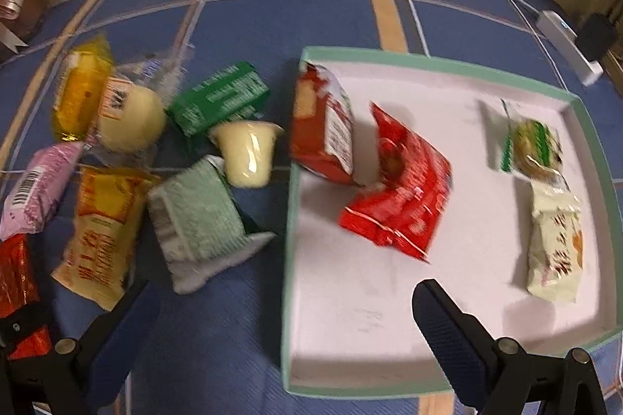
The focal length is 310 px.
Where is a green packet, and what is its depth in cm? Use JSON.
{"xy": [234, 92], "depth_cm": 20.8}
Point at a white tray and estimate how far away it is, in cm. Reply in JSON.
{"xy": [352, 340], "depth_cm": 16.4}
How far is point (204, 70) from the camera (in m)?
0.250
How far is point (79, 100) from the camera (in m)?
0.204
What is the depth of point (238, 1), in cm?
29.0
